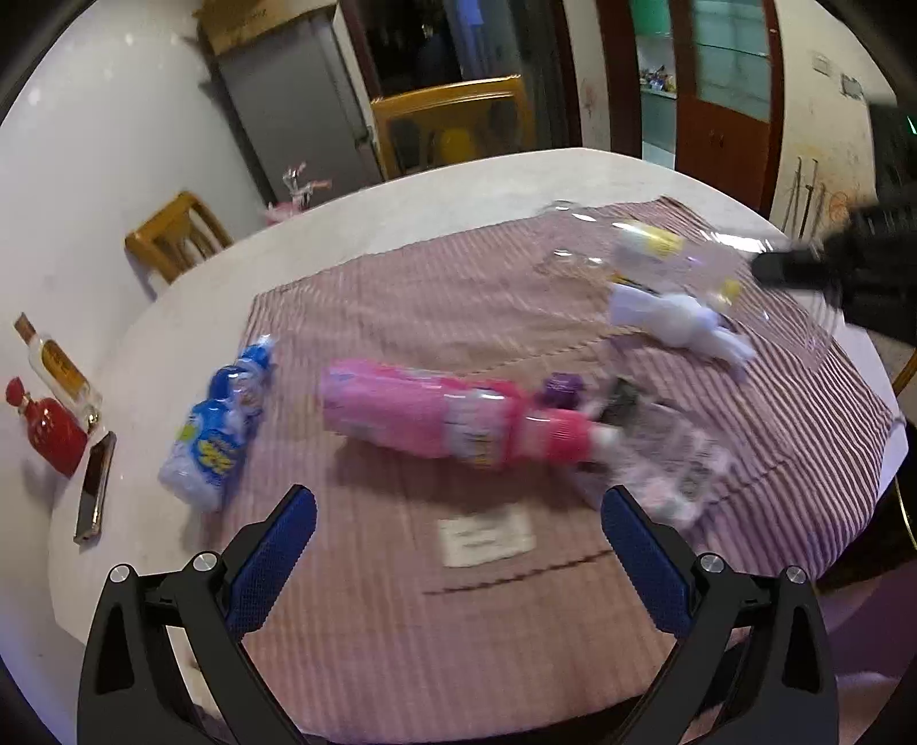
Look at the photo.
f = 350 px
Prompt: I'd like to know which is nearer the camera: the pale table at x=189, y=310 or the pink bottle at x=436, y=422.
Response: Looks like the pink bottle.

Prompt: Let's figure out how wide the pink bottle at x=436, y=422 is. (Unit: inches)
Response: About 1.8 inches.

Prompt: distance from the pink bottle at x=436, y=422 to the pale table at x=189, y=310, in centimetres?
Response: Just about 57.8 centimetres.

